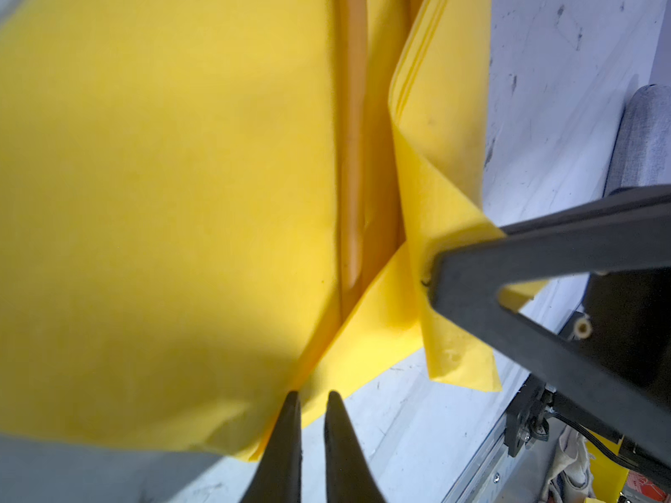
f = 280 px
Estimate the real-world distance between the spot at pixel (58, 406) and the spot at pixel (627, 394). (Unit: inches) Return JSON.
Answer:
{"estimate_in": 4.9}
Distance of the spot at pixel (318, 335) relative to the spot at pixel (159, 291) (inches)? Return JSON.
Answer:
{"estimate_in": 2.1}
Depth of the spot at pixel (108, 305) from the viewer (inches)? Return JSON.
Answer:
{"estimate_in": 2.3}
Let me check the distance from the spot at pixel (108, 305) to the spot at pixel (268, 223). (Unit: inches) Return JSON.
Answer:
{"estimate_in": 1.6}
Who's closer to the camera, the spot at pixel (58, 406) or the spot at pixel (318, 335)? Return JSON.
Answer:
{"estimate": "spot at pixel (58, 406)"}
